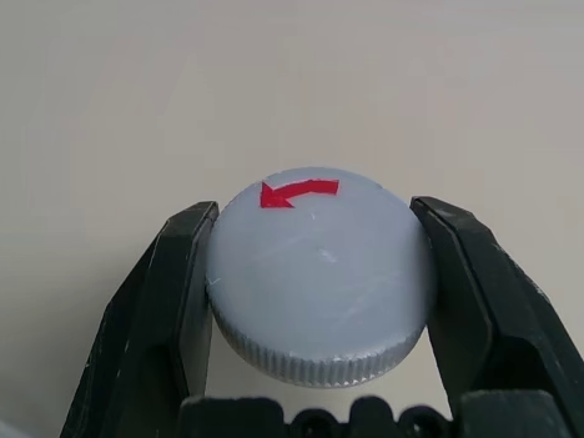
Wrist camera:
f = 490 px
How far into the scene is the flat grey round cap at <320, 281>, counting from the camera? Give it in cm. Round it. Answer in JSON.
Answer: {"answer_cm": 10}
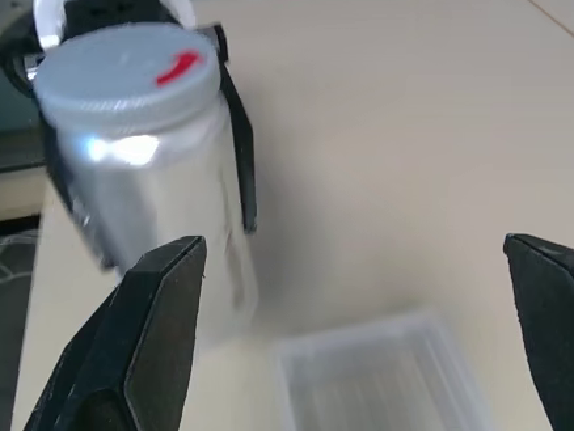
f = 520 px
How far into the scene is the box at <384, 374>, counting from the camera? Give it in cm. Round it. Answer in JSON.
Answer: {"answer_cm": 31}
